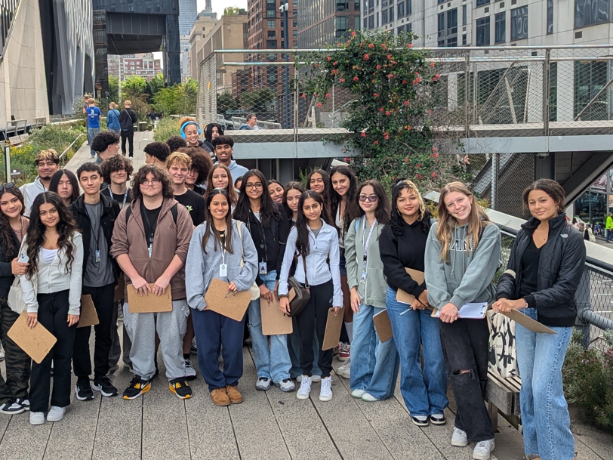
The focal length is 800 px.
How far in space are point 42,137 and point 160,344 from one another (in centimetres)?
2140

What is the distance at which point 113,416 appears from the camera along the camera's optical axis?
242 inches

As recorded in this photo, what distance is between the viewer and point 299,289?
6648 mm

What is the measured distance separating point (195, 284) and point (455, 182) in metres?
2.26

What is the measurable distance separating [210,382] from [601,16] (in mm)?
47328

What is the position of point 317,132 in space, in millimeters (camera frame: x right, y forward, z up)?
(182, 13547, 1655)

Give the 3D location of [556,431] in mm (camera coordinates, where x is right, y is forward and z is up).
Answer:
(1542, 5025, -1245)

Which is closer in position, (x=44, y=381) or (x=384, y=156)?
(x=44, y=381)

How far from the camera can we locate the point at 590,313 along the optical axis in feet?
20.1

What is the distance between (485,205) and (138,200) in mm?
4681

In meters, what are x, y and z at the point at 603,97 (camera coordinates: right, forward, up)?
(5.11, 14.01, 2.28)

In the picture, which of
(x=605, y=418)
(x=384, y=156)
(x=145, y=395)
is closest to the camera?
(x=605, y=418)

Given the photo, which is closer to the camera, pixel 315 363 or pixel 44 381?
pixel 44 381

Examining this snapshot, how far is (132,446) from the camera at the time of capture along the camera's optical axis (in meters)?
5.57

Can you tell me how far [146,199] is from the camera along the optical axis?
648cm

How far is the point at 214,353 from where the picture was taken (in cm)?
654

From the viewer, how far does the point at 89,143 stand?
1057 inches

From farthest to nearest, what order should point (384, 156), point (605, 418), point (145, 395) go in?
1. point (384, 156)
2. point (145, 395)
3. point (605, 418)

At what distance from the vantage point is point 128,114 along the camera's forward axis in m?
20.8

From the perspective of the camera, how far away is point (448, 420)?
619cm

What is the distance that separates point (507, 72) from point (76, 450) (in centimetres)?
1051

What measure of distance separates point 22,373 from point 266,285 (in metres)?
2.14

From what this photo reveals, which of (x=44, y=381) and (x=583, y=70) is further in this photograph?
(x=583, y=70)
